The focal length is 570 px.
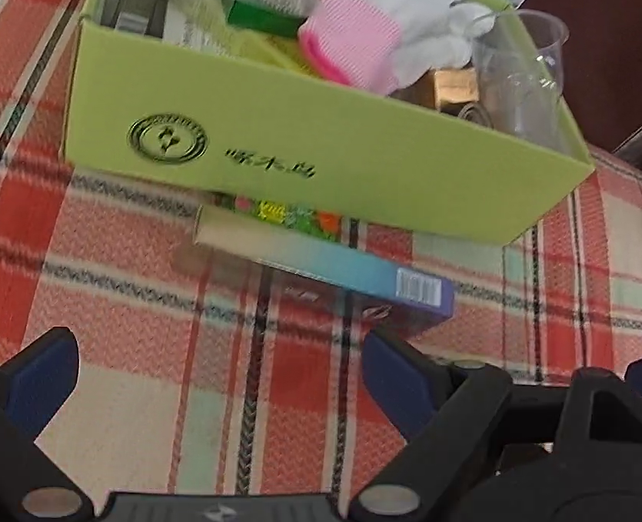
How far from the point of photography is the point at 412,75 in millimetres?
311

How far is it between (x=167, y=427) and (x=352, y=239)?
152 mm

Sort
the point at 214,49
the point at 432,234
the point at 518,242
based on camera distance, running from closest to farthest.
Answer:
the point at 214,49 < the point at 432,234 < the point at 518,242

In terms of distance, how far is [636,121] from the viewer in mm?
486

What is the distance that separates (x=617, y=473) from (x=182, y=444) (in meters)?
0.22

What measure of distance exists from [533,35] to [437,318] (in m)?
0.22

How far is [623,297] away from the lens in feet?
1.43

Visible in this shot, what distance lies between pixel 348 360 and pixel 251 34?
0.18m

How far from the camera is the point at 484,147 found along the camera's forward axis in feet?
0.87

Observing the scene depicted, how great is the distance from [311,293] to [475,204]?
0.348 ft

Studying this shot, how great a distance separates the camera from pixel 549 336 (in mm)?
386

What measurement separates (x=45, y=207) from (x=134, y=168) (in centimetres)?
5.1

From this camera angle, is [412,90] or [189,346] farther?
[412,90]

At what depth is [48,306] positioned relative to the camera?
0.25 meters

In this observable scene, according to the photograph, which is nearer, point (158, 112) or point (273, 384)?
point (158, 112)

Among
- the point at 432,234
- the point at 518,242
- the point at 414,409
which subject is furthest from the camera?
the point at 518,242

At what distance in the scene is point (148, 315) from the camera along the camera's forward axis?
267 millimetres

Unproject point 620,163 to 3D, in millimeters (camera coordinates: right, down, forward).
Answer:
(310, -88, 520)

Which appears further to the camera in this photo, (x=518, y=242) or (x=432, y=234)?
(x=518, y=242)

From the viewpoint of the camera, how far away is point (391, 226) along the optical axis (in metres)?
0.35

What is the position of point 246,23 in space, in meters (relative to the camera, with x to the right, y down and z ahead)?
(-0.035, -0.117, 0.264)

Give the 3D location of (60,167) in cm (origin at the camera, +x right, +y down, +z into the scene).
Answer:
(-13.4, -4.7, 27.0)

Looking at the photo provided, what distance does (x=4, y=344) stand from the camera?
9.06 inches
